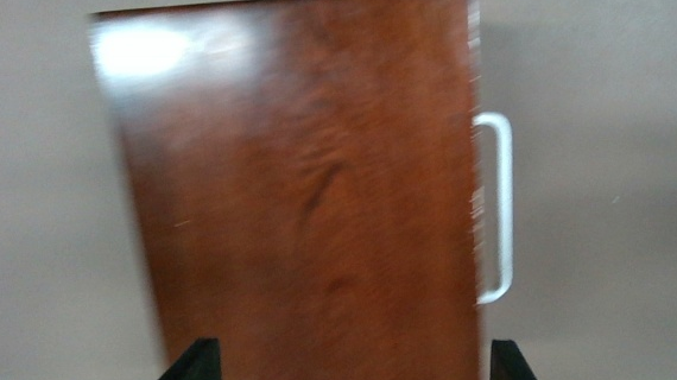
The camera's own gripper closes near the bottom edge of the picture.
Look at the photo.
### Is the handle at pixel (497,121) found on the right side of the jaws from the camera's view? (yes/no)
Yes

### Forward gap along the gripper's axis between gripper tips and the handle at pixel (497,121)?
About 8.8 in, forward only.

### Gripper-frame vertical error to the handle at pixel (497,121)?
It's 3.9 in up in the gripper's frame.

